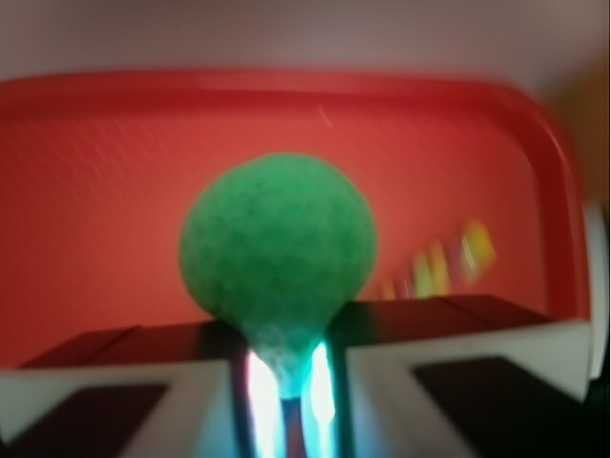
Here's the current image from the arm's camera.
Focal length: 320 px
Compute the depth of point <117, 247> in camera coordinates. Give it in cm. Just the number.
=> 15.8
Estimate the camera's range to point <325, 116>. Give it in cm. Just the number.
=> 16.9
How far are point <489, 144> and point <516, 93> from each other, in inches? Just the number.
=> 1.3
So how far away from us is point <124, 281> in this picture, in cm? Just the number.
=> 15.7
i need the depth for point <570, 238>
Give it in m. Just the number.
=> 0.162
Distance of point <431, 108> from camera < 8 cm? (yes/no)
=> no
